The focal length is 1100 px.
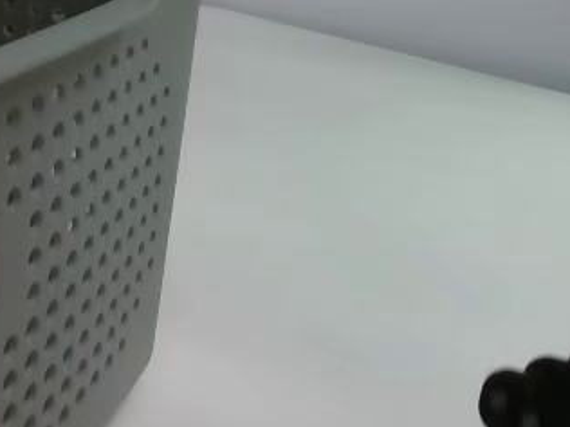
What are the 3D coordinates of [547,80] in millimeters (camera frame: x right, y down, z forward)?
(209, -107, 863)

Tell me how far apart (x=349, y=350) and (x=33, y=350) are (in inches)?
7.05

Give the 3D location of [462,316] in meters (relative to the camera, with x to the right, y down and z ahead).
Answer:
(0.079, 0.046, 0.489)

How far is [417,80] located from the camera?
0.81 metres

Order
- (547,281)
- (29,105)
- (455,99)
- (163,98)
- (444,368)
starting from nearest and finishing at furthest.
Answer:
(29,105)
(163,98)
(444,368)
(547,281)
(455,99)

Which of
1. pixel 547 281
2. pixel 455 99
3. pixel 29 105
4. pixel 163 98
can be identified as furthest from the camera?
pixel 455 99

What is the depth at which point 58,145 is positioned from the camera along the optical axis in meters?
0.28

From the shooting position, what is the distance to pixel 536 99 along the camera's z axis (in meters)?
0.80

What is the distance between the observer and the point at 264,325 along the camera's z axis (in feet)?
1.52

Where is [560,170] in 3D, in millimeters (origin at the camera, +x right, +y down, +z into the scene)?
(170, -27, 671)

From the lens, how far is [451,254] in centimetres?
54.4

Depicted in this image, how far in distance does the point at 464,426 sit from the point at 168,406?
0.359 ft

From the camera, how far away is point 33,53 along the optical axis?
0.25 metres

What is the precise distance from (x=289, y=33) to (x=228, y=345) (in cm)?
48.6

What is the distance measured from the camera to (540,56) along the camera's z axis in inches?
33.78

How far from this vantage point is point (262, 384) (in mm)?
421

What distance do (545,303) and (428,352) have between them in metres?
0.08

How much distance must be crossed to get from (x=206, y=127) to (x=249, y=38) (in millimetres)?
207

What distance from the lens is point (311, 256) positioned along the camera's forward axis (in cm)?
52.6

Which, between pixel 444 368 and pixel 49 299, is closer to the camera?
pixel 49 299

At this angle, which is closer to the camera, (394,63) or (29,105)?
(29,105)

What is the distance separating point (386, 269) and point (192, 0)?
20.8 cm
